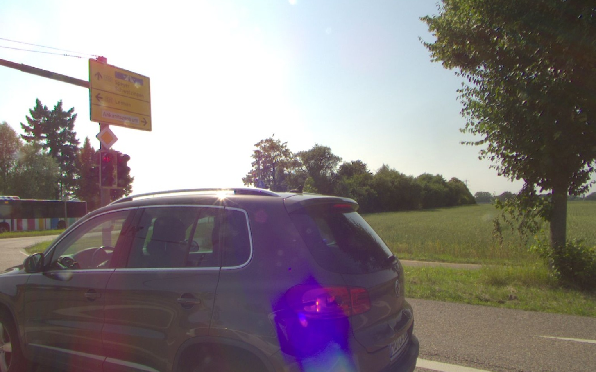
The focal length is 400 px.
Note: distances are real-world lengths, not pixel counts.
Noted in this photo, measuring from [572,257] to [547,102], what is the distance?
118 inches

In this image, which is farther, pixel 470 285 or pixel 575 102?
pixel 470 285

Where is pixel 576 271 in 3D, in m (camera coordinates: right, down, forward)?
(5.40, 1.62, 8.19)

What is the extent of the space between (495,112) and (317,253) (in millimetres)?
7498

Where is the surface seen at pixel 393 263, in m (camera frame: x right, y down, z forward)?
(0.63, 0.50, 2.71)

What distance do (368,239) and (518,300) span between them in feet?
19.7

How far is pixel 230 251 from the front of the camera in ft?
8.25

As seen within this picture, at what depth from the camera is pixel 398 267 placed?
281 cm

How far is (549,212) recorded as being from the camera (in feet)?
28.3

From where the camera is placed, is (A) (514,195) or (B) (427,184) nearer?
(A) (514,195)

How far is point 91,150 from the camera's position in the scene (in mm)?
58188

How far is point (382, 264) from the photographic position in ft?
8.46

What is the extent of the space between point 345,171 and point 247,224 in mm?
48183

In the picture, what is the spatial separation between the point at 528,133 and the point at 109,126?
1245 centimetres

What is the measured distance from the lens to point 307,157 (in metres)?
47.9

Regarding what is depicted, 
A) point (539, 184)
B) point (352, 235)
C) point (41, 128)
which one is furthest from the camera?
point (41, 128)

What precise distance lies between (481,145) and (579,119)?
2.25 m

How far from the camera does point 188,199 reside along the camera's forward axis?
108 inches

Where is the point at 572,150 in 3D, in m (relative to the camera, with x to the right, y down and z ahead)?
(4.93, -0.60, 7.76)

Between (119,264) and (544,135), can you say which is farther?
(544,135)

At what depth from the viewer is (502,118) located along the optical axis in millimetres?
8682

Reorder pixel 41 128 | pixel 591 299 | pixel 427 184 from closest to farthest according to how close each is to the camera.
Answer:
pixel 591 299 → pixel 41 128 → pixel 427 184

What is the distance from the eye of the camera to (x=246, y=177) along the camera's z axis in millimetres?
70401
